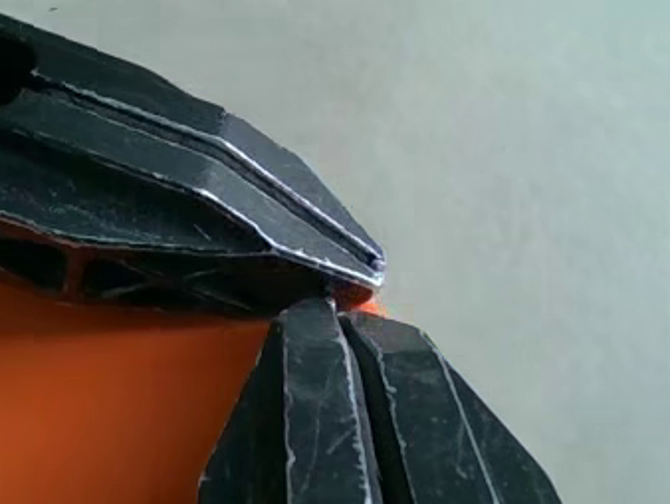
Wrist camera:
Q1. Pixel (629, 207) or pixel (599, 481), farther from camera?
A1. I'd go with pixel (629, 207).

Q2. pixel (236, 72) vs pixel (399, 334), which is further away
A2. I think pixel (236, 72).

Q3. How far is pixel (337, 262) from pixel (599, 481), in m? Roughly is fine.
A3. My estimate is 0.04 m.

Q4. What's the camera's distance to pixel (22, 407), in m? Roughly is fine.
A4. Somewhere near 0.10 m.

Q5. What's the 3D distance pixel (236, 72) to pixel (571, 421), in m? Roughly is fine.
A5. Roughly 0.08 m in a straight line.

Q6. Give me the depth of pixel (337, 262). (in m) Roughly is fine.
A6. The camera is 0.11 m from pixel (337, 262).

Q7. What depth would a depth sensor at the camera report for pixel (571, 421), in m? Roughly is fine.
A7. 0.10 m.

